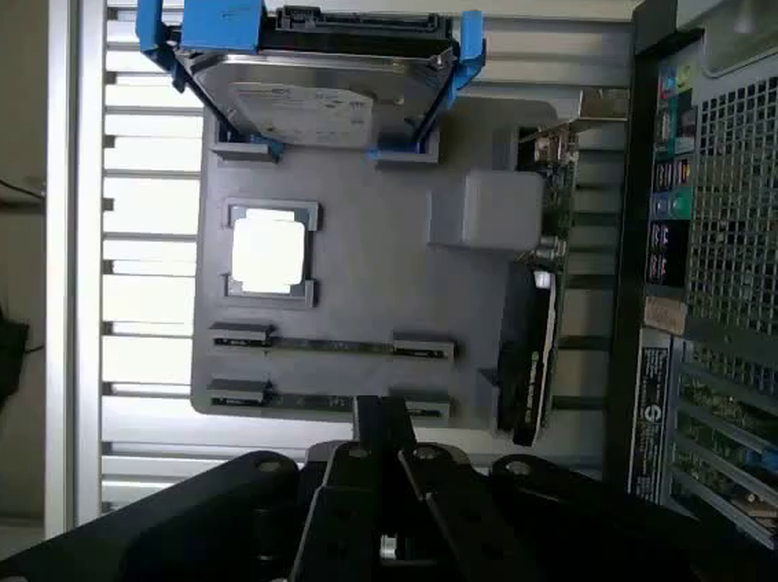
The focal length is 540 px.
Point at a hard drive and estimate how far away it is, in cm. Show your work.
Location: (297, 74)
Opposite edges: (155, 62), (462, 87)
Size in the image = √((462 - 155)² + (87 - 62)²) = 308 px
Real size ≈ 11.3 cm
Distance = focal length · real size / size in the image = 540 · 11.3 / 308 = 19.8 cm
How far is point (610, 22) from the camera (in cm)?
33.3
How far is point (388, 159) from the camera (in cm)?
29.4
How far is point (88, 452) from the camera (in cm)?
35.1
